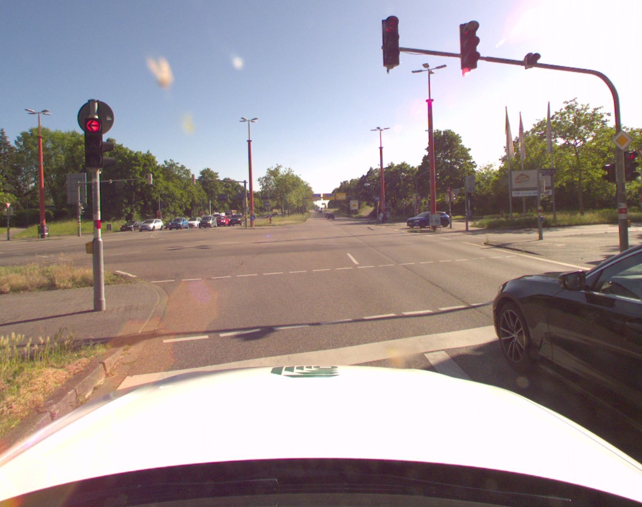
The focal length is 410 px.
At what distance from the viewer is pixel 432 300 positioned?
7.28 m

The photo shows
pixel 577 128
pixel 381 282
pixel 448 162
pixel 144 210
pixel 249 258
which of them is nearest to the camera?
pixel 381 282

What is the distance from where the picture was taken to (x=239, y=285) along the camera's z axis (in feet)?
29.6

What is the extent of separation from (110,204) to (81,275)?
192ft

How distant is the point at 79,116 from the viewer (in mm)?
6531

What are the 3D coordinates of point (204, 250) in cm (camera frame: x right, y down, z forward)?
(-513, -14, 1763)

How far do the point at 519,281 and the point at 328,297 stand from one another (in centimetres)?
396

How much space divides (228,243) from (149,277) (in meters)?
10.9

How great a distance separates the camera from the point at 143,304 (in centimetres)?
719

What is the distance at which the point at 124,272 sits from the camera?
449 inches

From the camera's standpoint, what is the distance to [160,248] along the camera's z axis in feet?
63.3

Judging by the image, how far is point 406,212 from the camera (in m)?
77.5

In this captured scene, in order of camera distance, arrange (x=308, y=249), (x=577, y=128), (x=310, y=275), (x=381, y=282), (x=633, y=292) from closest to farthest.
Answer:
(x=633, y=292) → (x=381, y=282) → (x=310, y=275) → (x=308, y=249) → (x=577, y=128)

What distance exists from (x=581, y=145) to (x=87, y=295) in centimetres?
3991

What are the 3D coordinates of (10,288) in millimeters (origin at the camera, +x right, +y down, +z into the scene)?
(-6926, 757, 8853)

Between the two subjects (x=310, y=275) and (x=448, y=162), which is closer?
(x=310, y=275)

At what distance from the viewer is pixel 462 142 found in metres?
67.9

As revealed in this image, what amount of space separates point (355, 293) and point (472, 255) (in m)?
7.96

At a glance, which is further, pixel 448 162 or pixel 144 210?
pixel 144 210

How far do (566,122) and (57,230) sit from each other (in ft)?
188

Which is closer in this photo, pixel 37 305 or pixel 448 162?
pixel 37 305

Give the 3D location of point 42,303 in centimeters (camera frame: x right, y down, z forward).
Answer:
(-514, 90, 737)

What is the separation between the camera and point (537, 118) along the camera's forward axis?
127 ft
